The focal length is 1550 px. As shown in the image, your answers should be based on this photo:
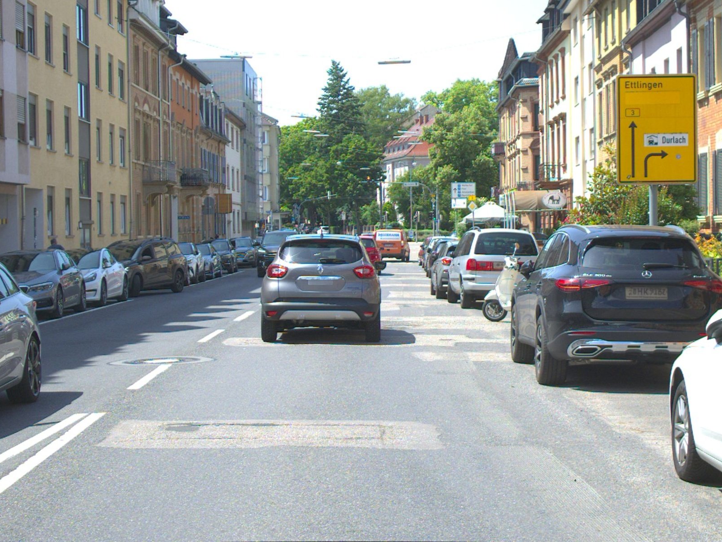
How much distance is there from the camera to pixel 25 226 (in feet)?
149

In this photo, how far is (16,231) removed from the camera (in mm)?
45371

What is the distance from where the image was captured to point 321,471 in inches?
408

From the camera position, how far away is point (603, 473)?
1025 centimetres

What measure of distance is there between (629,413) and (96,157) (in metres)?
44.2

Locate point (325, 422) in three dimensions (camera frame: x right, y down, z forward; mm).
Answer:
(-303, 1265, 13064)

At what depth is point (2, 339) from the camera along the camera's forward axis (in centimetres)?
1305

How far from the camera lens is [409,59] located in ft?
205

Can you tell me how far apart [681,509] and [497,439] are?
3.16 meters

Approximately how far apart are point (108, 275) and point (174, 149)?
3861 centimetres

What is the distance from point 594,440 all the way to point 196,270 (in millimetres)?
35534

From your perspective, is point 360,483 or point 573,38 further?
point 573,38

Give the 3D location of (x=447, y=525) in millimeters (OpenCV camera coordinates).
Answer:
(478, 1390, 8523)

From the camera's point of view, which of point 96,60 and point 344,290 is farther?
point 96,60

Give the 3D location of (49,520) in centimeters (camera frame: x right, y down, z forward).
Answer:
(-172, 137, 854)

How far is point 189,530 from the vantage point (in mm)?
8244

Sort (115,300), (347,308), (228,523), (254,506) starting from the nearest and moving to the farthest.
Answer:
1. (228,523)
2. (254,506)
3. (347,308)
4. (115,300)

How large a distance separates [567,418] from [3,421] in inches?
195

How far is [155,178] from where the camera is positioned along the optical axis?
6920 cm

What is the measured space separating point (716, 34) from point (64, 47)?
70.5 feet

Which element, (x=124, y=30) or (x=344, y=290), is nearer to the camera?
(x=344, y=290)

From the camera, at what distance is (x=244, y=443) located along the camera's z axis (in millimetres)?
11734

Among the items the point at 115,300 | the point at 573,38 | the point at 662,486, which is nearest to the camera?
the point at 662,486
